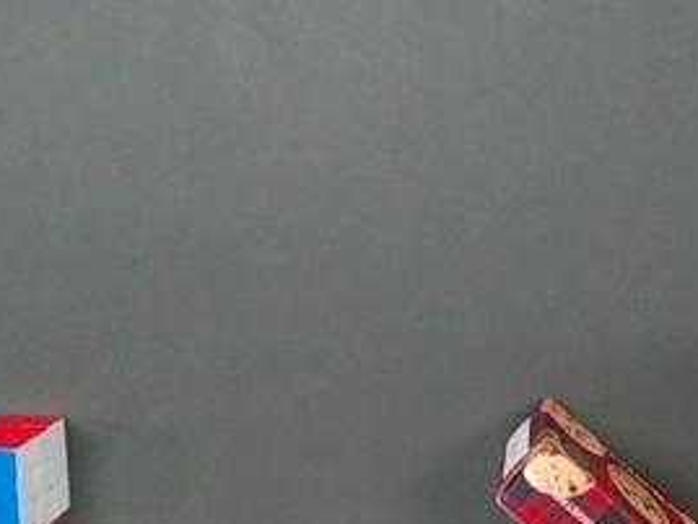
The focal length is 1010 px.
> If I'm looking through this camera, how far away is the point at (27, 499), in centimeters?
around 56.6 cm
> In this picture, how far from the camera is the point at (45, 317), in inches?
around 23.7 in
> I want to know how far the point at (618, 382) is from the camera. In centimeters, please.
around 54.7 cm
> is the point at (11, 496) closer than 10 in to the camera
no
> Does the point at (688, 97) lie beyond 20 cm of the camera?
yes
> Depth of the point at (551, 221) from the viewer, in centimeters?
around 54.2 cm
